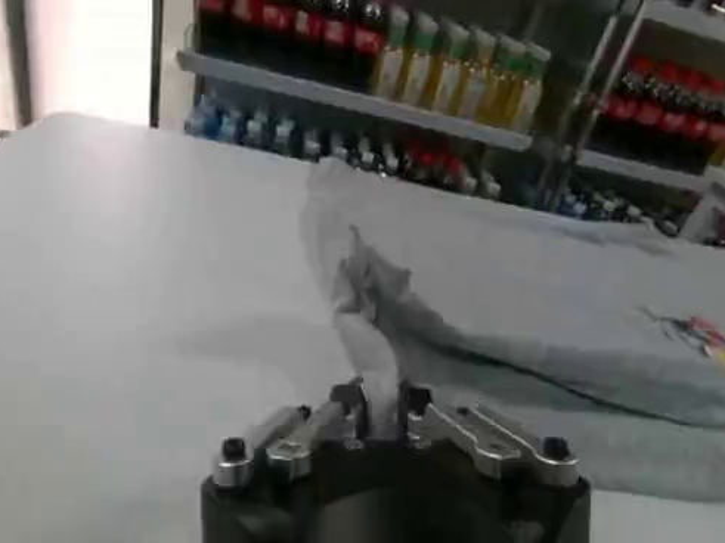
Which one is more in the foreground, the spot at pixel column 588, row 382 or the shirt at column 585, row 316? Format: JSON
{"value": "spot at pixel column 588, row 382"}
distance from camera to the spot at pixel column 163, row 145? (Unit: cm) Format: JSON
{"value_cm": 43.1}
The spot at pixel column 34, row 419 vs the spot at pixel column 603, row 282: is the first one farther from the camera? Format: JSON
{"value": false}
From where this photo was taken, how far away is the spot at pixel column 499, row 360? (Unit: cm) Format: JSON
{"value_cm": 26.9}
